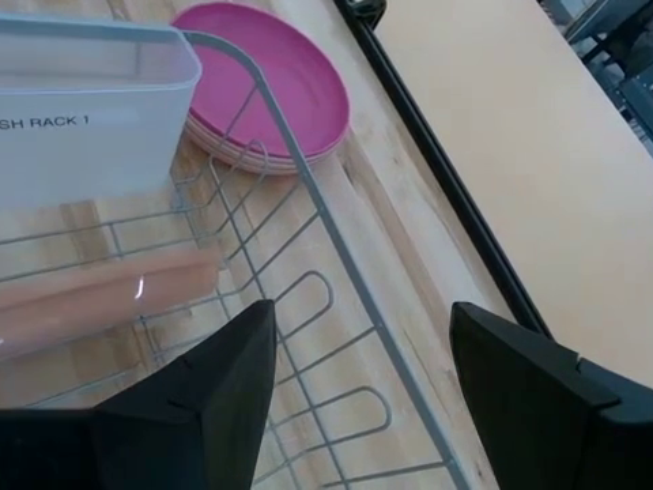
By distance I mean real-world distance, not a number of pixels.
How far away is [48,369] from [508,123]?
74.8 centimetres

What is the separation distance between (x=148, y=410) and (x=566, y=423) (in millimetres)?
59

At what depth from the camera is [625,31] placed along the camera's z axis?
2677mm

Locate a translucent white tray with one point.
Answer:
(21,123)

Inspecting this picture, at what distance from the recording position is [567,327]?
579mm

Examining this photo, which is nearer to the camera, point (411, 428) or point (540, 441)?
point (540, 441)

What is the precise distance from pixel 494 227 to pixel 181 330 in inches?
17.39

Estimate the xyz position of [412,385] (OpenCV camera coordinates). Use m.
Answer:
(0.048, 0.078, 0.244)

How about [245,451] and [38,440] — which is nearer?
[38,440]

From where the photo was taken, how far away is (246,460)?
81 millimetres

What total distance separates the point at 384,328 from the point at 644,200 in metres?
0.889

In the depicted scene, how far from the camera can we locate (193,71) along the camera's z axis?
27.9 centimetres

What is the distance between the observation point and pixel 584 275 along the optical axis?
655 millimetres

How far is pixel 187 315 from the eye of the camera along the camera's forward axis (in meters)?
0.349

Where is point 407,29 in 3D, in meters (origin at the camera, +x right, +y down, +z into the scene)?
(0.137, -0.365, 0.744)

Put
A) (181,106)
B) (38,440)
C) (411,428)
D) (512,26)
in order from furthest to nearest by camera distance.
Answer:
(512,26) → (411,428) → (181,106) → (38,440)

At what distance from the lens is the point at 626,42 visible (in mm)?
2697

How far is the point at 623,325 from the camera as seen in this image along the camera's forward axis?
64.3 cm
